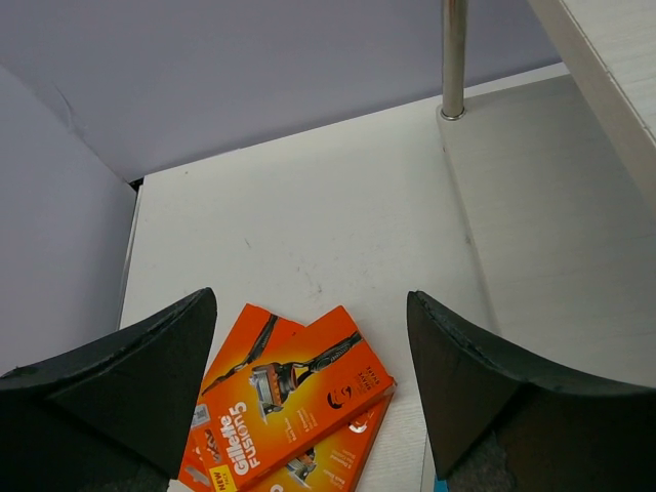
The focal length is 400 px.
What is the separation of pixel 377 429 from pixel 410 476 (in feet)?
0.164

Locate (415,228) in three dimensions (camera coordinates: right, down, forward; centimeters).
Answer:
(11.3, -2.8, 50.7)

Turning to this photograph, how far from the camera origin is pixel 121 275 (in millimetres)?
639

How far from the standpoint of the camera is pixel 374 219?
20.83 inches

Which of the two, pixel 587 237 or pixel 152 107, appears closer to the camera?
pixel 587 237

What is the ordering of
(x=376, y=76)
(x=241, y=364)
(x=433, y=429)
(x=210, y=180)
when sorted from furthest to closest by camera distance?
(x=210, y=180) > (x=376, y=76) > (x=241, y=364) > (x=433, y=429)

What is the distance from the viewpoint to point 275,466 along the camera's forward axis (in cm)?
37.6

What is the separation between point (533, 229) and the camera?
1.304ft

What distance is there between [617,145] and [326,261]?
1.348ft

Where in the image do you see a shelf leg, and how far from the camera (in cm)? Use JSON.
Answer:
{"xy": [452, 62], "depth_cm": 43.0}

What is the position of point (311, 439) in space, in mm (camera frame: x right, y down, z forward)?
(-14, 175, 372)

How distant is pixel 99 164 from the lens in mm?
640

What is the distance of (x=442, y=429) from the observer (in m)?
0.105

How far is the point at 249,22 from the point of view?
19.30 inches

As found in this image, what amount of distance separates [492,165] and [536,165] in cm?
4.4

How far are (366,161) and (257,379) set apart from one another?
335mm

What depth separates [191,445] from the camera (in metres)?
0.417

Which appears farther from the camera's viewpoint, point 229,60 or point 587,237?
point 229,60
